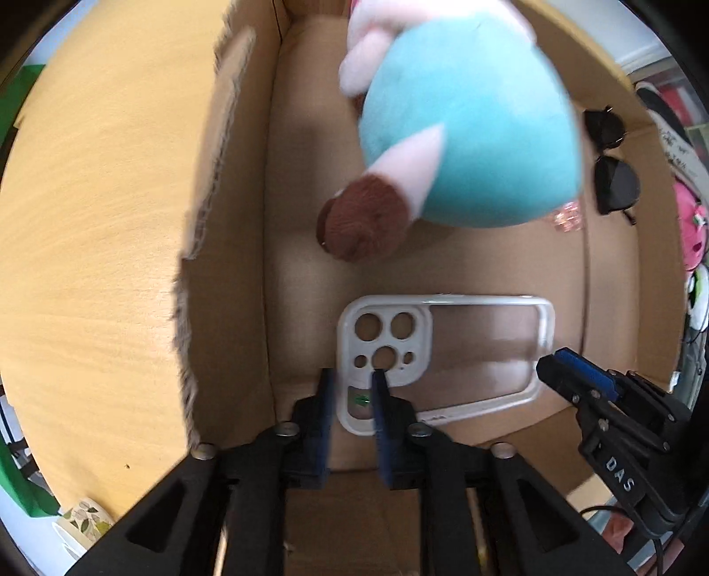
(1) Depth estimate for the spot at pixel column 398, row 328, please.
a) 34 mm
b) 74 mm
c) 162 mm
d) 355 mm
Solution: c)
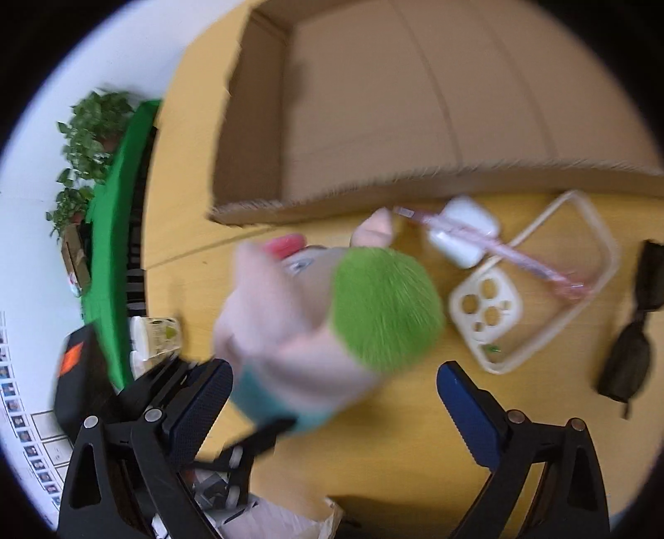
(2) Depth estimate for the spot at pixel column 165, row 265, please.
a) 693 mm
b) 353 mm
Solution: b)
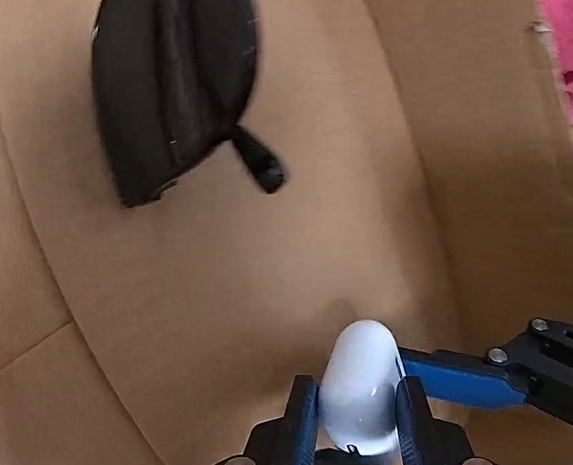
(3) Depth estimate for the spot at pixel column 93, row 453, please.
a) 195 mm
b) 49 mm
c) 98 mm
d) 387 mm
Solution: c)
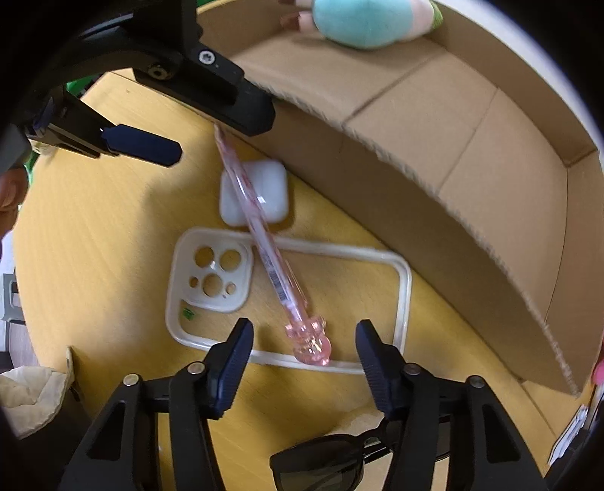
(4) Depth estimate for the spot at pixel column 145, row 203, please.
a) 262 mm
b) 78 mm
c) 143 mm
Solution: c)
